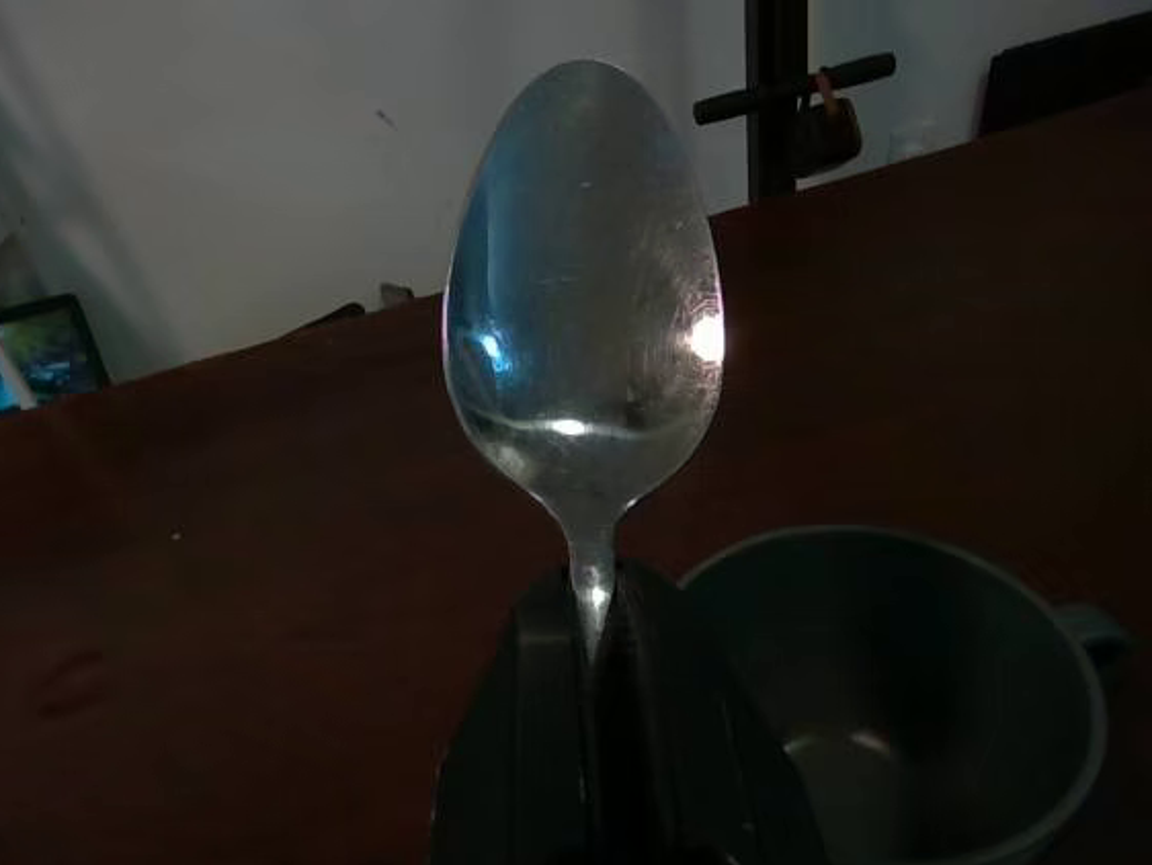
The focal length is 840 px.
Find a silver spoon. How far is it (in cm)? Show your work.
Location: (583, 290)
Edge pixels: (443, 360), (722, 360)
Span in pixels = 722 - 443 = 279 px
Real span ≈ 4.2 cm
Depth = focal length · real span / span in pixels = 840 · 4.2 / 279 = 12.6 cm
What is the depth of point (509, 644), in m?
0.09
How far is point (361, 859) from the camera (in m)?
0.25
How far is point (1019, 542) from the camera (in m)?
0.29
